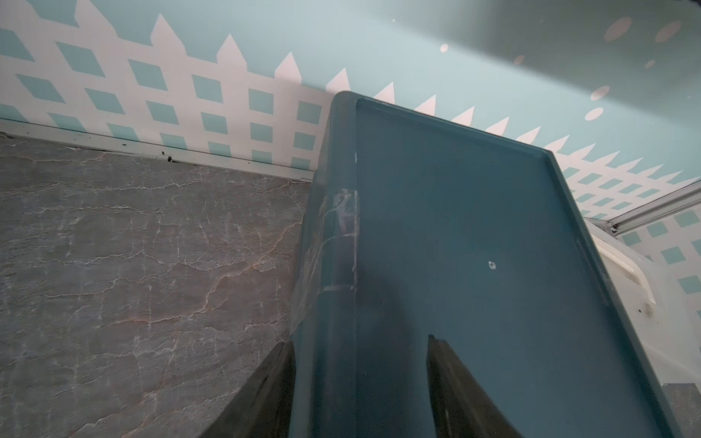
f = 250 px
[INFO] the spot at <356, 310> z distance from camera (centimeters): 11
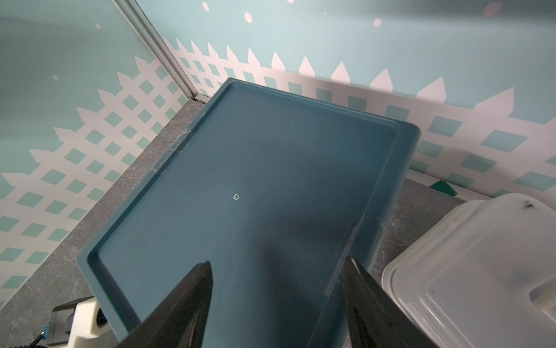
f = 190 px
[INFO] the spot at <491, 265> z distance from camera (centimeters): 16
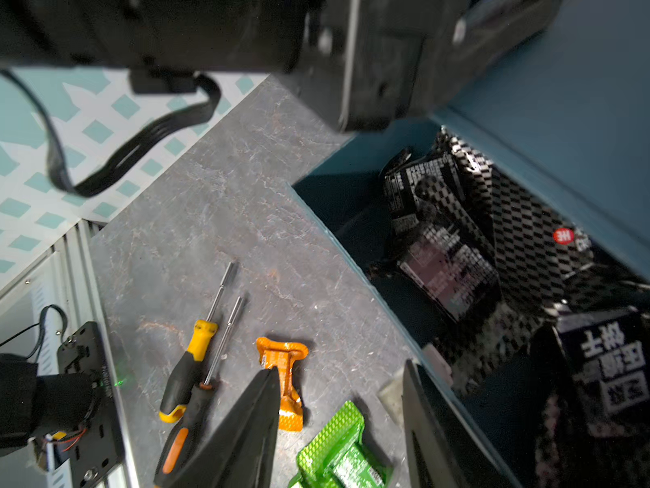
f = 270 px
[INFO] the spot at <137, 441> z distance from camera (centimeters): 36
